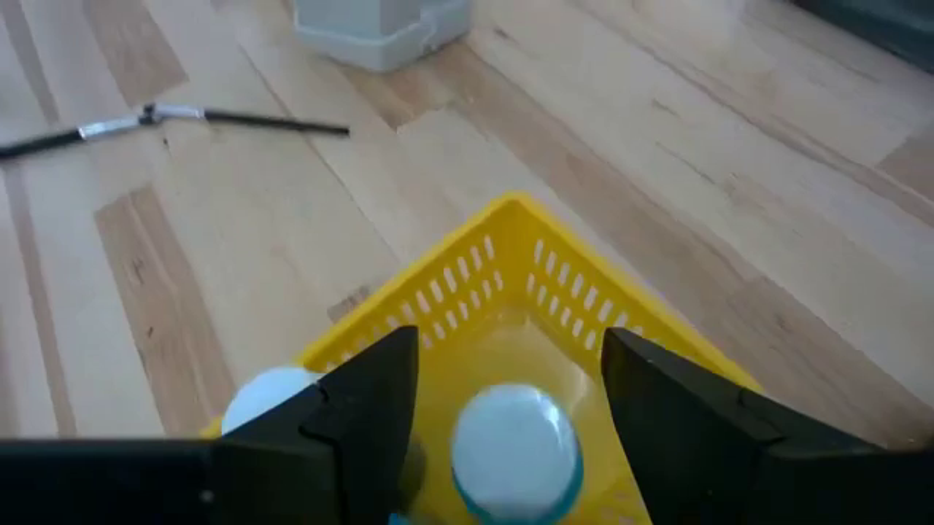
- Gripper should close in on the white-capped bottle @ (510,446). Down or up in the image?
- down
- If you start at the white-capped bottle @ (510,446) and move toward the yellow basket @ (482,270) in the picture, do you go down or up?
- up
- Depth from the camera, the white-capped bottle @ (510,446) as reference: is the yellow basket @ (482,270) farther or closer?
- farther
